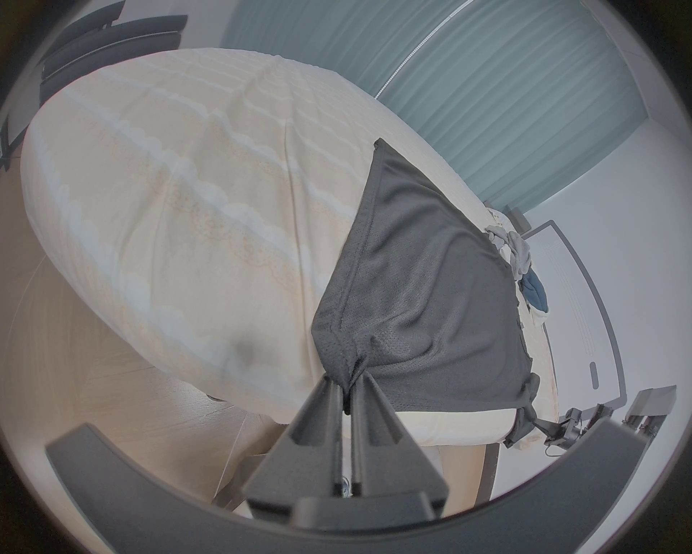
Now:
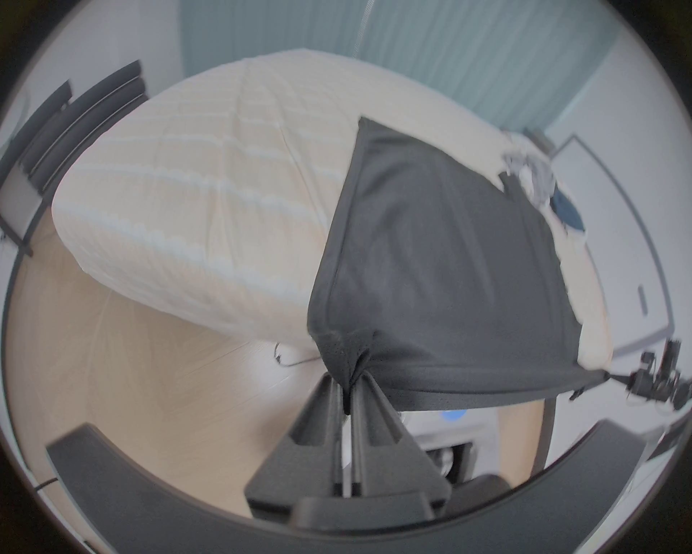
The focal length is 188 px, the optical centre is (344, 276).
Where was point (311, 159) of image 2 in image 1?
[309, 175]
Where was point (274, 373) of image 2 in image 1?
[200, 404]
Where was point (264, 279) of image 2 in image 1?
[190, 337]
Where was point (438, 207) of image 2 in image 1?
[437, 275]
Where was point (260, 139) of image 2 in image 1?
[257, 129]
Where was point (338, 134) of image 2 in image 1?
[347, 159]
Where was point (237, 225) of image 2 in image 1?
[175, 233]
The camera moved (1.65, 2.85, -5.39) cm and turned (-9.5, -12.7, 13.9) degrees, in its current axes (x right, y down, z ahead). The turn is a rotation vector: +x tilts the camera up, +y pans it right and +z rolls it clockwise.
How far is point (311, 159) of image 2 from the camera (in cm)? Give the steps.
Match in image 1: (309, 175)
Lens distortion: too large to triangulate
Depth by eye: about 20.3 cm
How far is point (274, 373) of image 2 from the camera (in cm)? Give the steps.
Match in image 1: (200, 404)
Lens distortion: too large to triangulate
Depth by eye: about 47.6 cm
